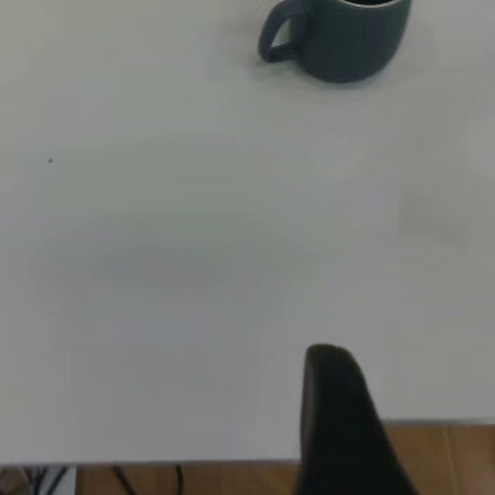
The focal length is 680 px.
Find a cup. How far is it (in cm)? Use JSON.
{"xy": [347, 28], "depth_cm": 52.2}
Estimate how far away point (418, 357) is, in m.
0.49
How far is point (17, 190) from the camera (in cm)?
54.0
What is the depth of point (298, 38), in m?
0.57
